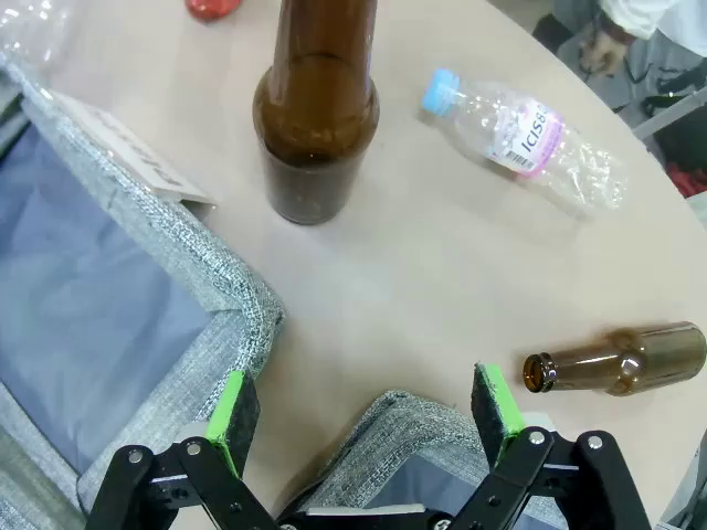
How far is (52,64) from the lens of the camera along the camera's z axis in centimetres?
24.8

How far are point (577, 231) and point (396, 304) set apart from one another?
16.8cm

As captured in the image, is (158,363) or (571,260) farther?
(571,260)

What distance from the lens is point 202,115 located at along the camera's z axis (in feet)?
0.860

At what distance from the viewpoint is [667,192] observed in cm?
31.8

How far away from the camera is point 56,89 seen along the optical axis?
0.808 ft

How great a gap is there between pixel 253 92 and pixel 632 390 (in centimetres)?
37.3

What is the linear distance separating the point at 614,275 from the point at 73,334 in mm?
424

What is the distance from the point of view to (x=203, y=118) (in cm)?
26.2

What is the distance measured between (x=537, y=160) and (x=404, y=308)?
141 mm

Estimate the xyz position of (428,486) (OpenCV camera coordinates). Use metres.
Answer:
(0.052, 0.149, 0.248)

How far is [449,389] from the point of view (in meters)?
0.262

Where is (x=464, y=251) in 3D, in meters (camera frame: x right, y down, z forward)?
(0.078, -0.015, 0.276)

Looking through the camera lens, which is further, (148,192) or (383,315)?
(383,315)

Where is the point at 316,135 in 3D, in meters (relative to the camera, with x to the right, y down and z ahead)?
(-0.015, -0.054, 0.150)

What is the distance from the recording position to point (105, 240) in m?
0.231

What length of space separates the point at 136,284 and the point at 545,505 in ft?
1.117

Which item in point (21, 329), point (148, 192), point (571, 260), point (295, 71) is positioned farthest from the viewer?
point (571, 260)

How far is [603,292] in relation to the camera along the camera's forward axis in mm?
290

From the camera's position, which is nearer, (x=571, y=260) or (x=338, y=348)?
(x=338, y=348)

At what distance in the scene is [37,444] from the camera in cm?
20.2

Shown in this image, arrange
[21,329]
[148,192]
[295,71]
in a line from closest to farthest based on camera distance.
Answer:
1. [295,71]
2. [148,192]
3. [21,329]
